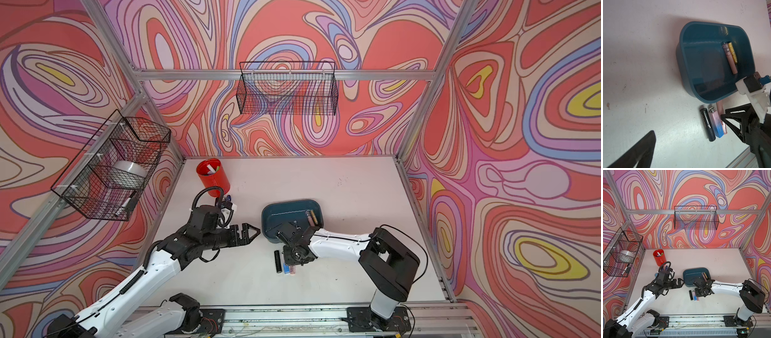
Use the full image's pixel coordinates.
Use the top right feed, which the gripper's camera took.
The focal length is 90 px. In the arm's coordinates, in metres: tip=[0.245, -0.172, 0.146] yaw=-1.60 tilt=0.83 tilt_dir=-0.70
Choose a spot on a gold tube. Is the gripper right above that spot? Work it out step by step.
Gold tube: at (733, 52)
Spot straight below the gripper: (666, 115)
Offset right in the picture: about 0.212 m
Offset up in the picture: about 0.182 m
Picture right, in the arm's axes = (cos(yaw), sin(yaw)) = (cos(-1.60), sin(-1.60)) = (-0.029, -1.000)
Picture up, in the arm's axes = (-sin(yaw), cos(yaw)) = (1.000, -0.029)
Move = offset right * picture right + offset up * picture up = 0.212 * (-0.029, -1.000) + 0.182 * (1.000, -0.029) = (0.176, -0.217) m
Goal = tip + move = (0.245, -0.172) + (0.176, -0.217) = (0.421, -0.389) m
Distance to move = sqrt(0.176^2 + (-0.217)^2) = 0.279 m
Lined up (within 0.02 m)? 0.279 >= 0.02, so no
